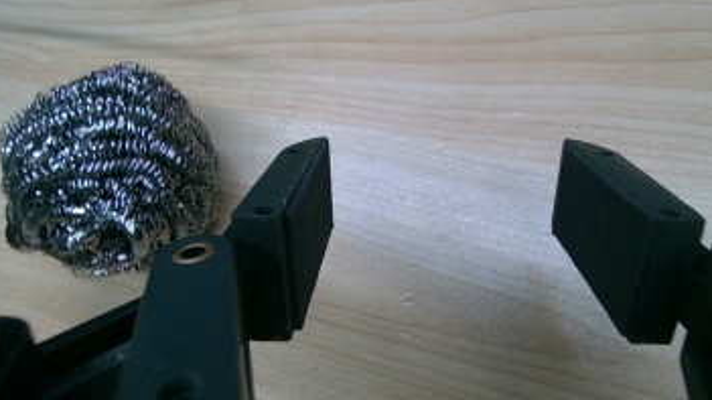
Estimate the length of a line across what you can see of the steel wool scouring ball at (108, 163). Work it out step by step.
True size ≈ 5.7 cm
Edge pixels: (100, 69), (118, 270)
Apparent size = √((118 − 100)² + (270 − 69)²) = 202 px
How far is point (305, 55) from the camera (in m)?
0.178
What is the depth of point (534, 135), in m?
0.144
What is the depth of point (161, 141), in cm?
11.6
